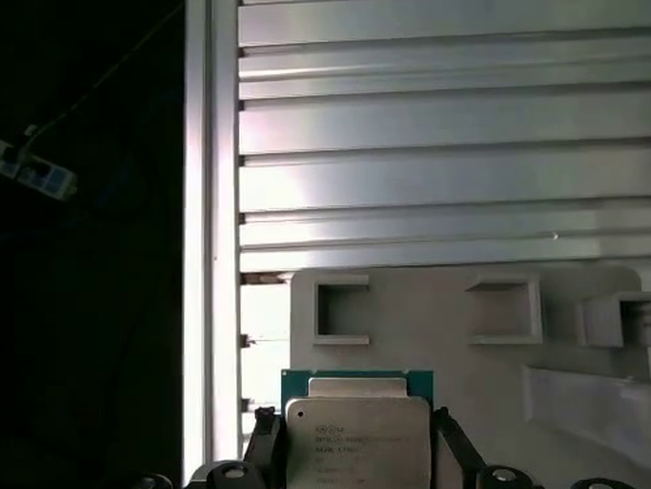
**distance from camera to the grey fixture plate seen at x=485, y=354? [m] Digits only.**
0.312

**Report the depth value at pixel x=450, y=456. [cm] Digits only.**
12.7

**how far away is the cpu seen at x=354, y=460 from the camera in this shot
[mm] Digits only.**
145

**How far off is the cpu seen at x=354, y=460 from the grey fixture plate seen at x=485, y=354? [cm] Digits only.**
18.9

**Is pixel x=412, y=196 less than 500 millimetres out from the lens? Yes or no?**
Yes.

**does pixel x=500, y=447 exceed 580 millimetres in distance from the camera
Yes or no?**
No.

